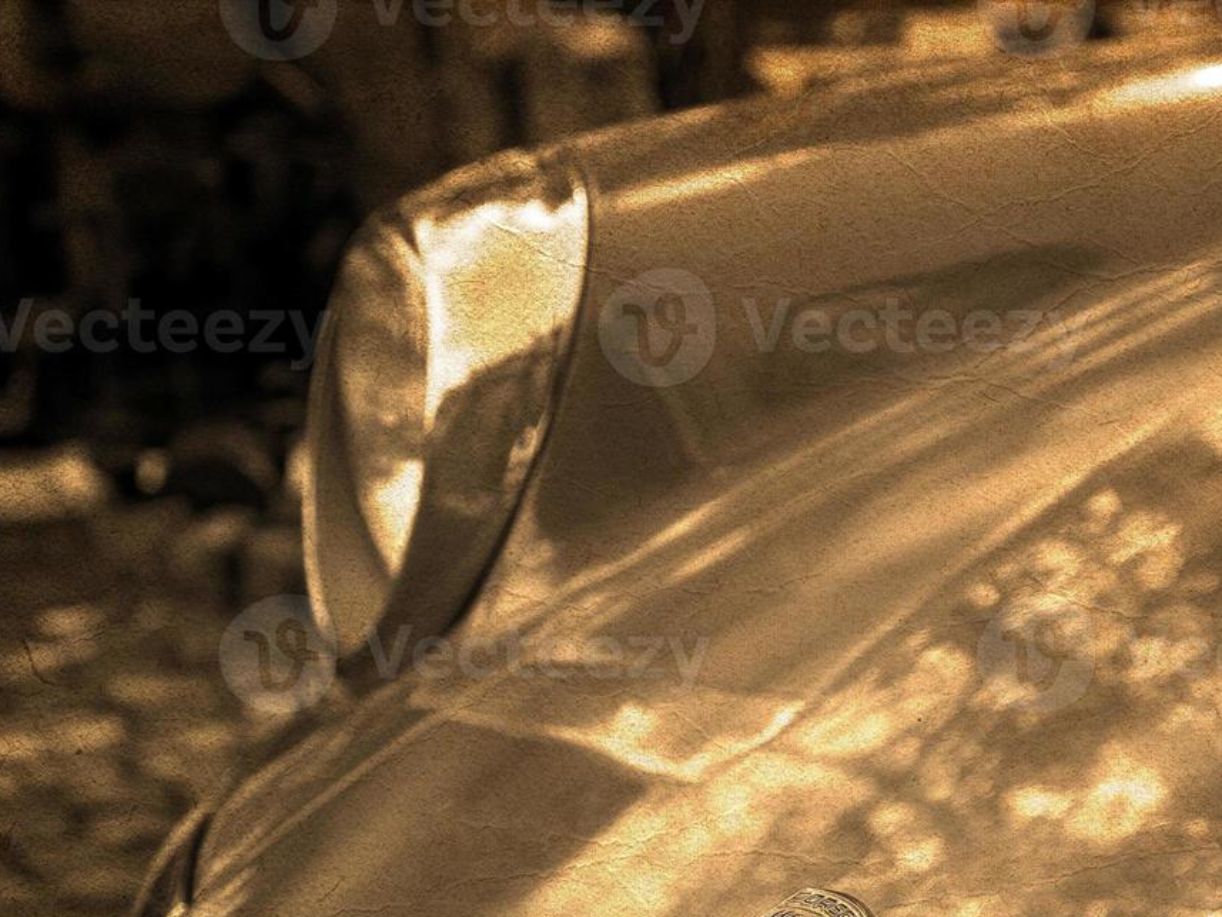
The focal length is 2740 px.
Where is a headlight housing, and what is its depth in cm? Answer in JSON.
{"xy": [435, 391], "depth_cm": 94.8}
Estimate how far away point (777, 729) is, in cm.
87.1
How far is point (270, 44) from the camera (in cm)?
112.1
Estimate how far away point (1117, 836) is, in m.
0.826
